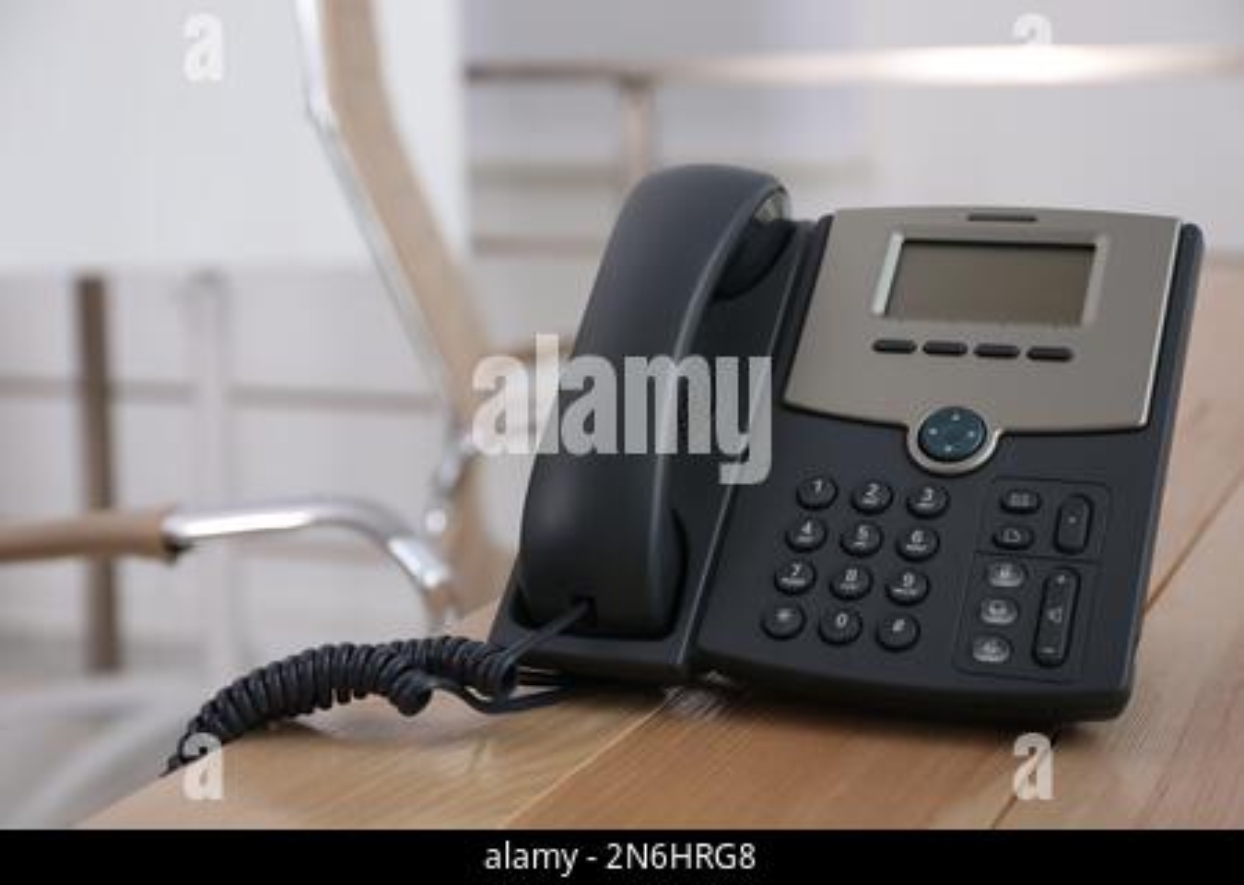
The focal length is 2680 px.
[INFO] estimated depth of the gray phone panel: 84.9 centimetres
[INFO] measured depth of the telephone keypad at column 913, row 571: 81.7 centimetres
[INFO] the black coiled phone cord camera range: 84.6 centimetres
